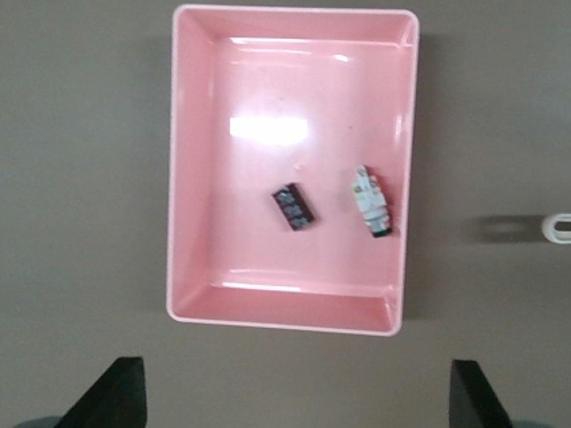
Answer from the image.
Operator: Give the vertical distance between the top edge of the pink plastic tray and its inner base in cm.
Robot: 9 centimetres.
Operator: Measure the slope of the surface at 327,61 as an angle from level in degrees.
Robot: 0°.
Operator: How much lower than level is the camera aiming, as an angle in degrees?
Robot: 79°.
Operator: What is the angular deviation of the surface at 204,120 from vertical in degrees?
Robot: 7°.
